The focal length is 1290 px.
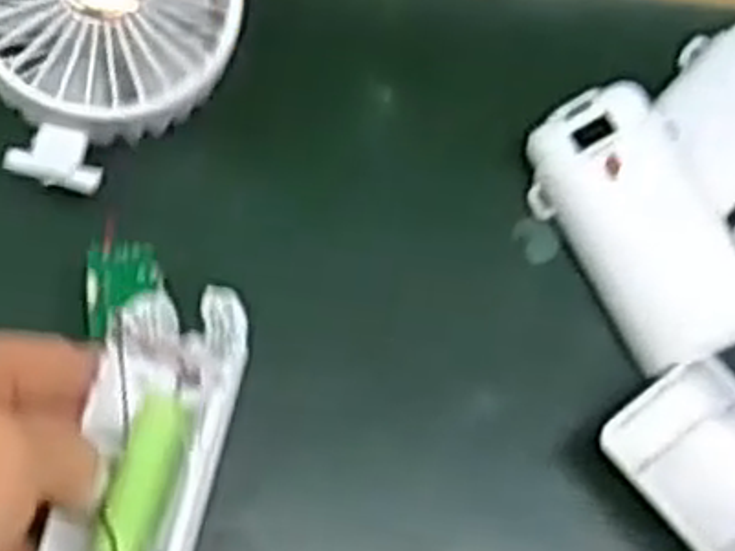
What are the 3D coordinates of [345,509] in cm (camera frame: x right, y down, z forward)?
(-0.7, 7.4, 40.9)

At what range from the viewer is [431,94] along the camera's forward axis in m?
0.447

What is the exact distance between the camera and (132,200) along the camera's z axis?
42.0 cm

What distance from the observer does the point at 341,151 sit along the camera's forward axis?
43.9 centimetres

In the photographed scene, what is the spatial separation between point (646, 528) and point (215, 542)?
0.453ft

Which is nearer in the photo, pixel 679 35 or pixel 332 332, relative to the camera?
pixel 332 332

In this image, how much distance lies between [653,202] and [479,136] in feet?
0.199

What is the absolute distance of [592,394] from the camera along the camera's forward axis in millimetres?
433

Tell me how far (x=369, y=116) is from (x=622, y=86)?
8.3cm

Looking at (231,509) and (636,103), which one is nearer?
(231,509)

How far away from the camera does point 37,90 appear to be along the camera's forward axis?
0.389 m

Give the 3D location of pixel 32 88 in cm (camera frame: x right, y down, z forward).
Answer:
(-10.2, -5.7, 38.8)

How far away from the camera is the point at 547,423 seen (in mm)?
427

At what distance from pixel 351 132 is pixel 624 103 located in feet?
0.294

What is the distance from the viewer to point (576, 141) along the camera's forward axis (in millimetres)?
440

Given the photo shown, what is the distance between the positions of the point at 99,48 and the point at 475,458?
6.94 inches

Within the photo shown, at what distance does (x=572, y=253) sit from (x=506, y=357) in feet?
0.143

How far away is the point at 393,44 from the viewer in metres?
0.448

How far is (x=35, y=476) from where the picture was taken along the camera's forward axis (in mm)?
303

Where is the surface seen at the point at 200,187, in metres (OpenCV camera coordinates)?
(-0.055, -0.029, 0.426)

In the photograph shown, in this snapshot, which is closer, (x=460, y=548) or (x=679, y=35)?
(x=460, y=548)
